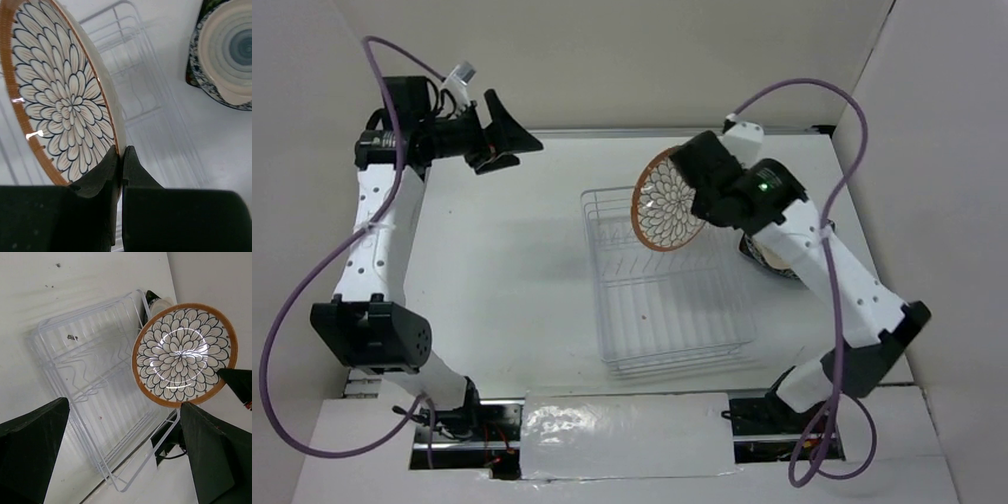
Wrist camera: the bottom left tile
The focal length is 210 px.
Report the depth value at the rack at (95,388).
1: 5 inches
2: 22 inches
3: 11 inches
4: 3 inches
2: 22 inches
Tell me the distance from the viewpoint to pixel (37,275).
1: 26 inches
2: 18 inches
2: 18 inches
Out of pixel (240,341) and pixel (220,427), which is closer in?
1: pixel (240,341)
2: pixel (220,427)
2: pixel (220,427)
quick check: pixel (153,359) or pixel (223,443) closer to cam?
1: pixel (153,359)
2: pixel (223,443)
2: pixel (223,443)
Is pixel (34,325) less than 10 inches from the camera?
1: Yes
2: No
2: No
Could you estimate how far pixel (24,366) is from the camera?
1: 32 inches
2: 17 inches
3: 9 inches
2: 17 inches
